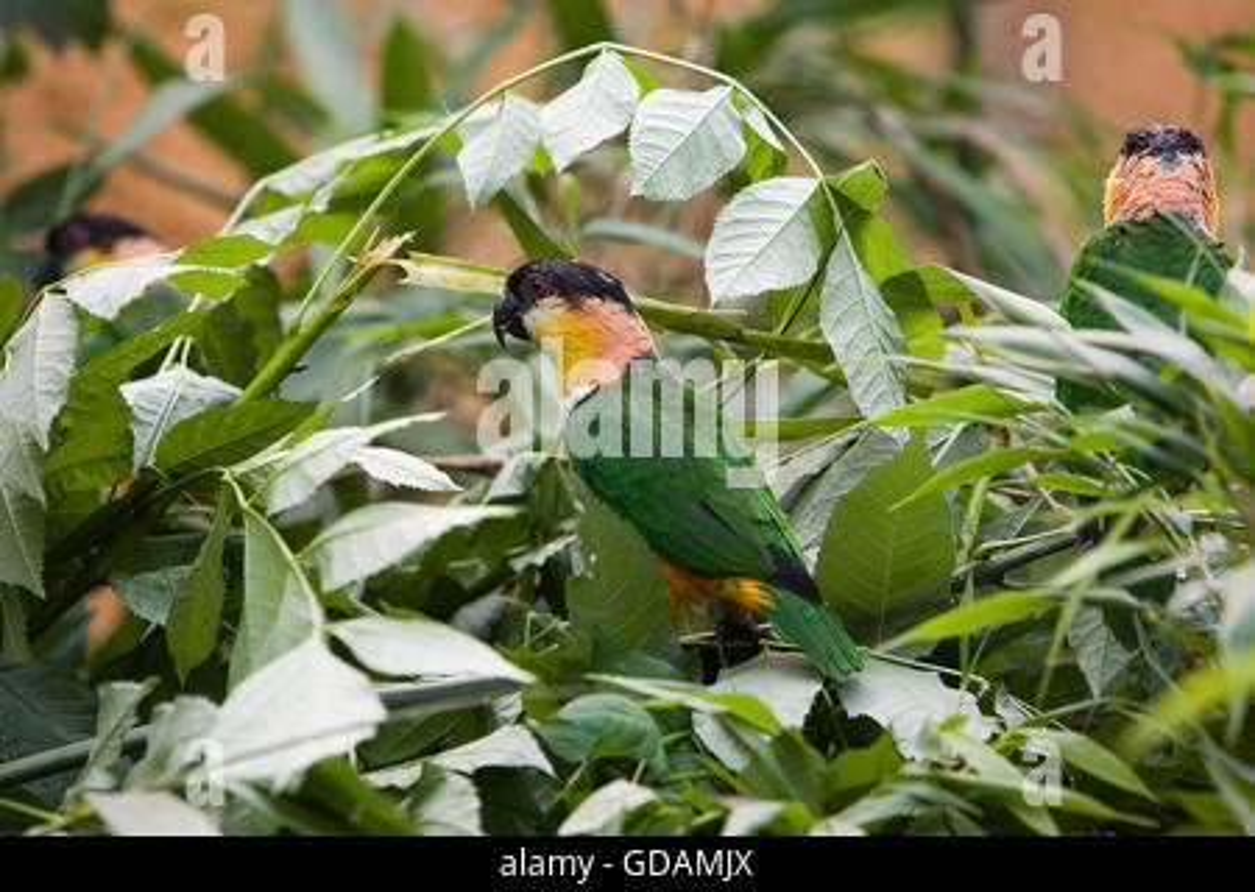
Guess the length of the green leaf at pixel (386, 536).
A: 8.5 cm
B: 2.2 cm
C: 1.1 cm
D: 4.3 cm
A

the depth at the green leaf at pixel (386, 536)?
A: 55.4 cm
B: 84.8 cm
B

